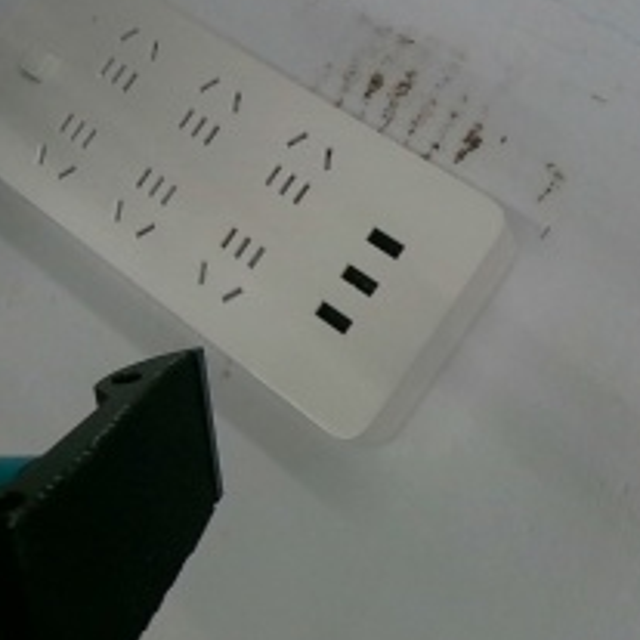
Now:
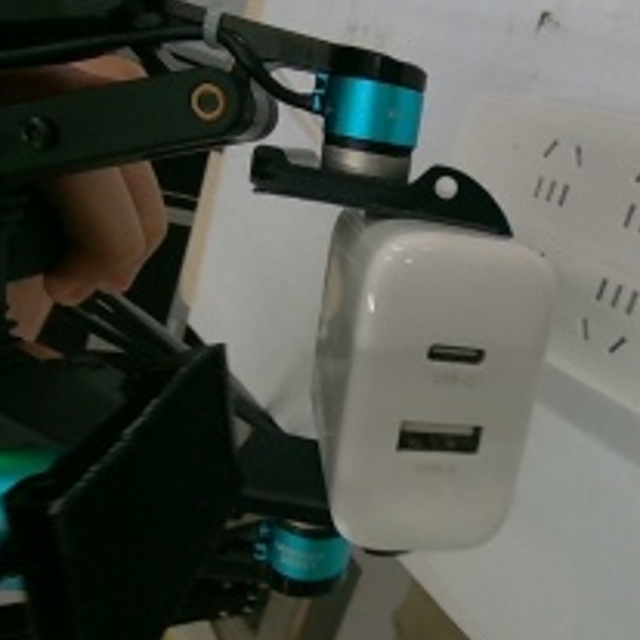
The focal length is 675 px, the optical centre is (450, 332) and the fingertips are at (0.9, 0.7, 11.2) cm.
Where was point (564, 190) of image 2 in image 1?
[132, 77]
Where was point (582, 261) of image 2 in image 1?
[132, 147]
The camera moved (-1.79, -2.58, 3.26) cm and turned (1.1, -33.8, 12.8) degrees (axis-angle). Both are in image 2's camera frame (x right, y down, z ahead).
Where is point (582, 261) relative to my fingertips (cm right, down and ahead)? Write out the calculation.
Same point in image 1: (132, 147)
Lens distortion: small
Without the rotation = (132, 147) rotated by (-1.1, 33.8, -12.8) degrees = (521, 203)
Parallax in x = 521 - 582 = -61 px
Pixels from centre = 521 - 450 = 71 px
Depth = (focal length * move right - pixels from centre * move ahead) / parallax = (675 * (-1.79) - 71 * 3.26) / (-61) = (-1208.25 - 231.46) / (-61) = -1439.71 / (-61) = 23.6 cm
Right of the camera = (x - centre x) * depth / focal length = (582 - 450) * 23.6 / 675 = 4.6 cm
Down from the camera = (y - centre y) * depth / focal length = (261 - 332) * 23.6 / 675 = -2.5 cm
Offset = (right, down, depth) - fingertips = (4.6, -2.5, 23.6) - (0.9, 0.7, 11.2) = (3.7, -3.2, 12.4) cm
Is that point where the fingertips would close? no
